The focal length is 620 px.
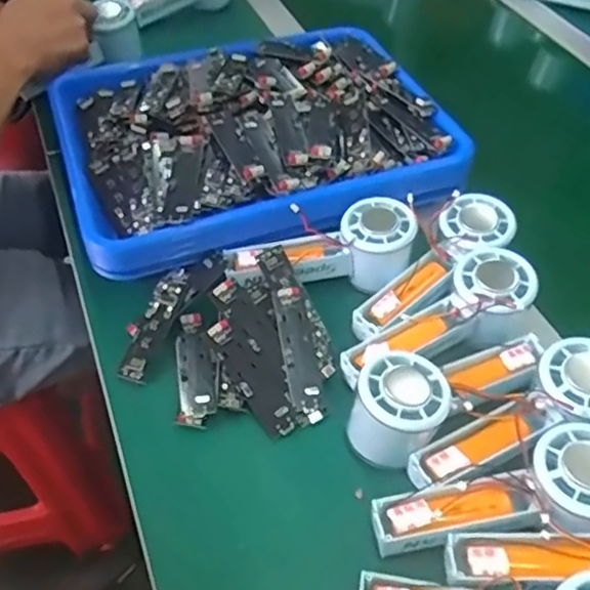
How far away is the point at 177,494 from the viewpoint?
0.399 metres

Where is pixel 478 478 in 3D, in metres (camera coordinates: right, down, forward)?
(0.110, 0.110, 0.375)

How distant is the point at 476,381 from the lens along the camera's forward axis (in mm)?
422

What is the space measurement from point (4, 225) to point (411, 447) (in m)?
0.716

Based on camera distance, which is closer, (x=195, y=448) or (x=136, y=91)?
(x=195, y=448)

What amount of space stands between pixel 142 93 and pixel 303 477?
390 millimetres

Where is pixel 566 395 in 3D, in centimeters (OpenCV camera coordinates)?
(17.0, 6.3, 39.0)

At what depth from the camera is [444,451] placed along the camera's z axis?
391mm

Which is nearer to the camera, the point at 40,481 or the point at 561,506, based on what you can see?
the point at 561,506

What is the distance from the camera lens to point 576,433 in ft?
1.218

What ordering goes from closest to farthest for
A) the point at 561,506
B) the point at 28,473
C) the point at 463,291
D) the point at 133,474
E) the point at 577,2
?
1. the point at 561,506
2. the point at 133,474
3. the point at 463,291
4. the point at 577,2
5. the point at 28,473

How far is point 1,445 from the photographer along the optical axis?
0.867m

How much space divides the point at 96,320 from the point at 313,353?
0.169 m

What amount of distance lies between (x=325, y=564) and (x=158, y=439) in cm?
13.6

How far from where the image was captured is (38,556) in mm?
983

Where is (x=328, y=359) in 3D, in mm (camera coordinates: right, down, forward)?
(24, 46, 453)

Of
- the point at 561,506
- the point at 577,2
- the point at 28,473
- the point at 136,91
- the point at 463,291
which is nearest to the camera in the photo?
the point at 561,506

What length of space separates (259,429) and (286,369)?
0.047 meters

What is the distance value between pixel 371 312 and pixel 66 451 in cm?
66.3

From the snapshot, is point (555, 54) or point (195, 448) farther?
point (555, 54)

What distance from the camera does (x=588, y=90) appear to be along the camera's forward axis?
108.1 cm

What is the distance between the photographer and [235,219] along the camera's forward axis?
1.604 ft

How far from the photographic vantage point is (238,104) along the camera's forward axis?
0.571m
